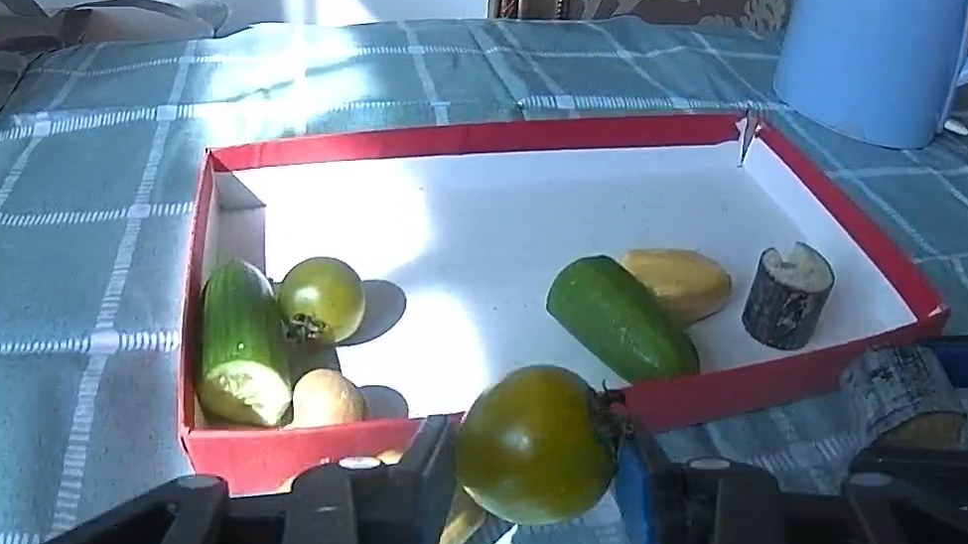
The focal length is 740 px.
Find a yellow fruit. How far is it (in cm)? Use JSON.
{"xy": [686, 281], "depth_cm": 31.0}
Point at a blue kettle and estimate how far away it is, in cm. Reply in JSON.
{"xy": [873, 62], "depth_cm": 51.2}
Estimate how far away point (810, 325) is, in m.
0.309
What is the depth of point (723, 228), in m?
0.389
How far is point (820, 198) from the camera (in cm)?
38.3
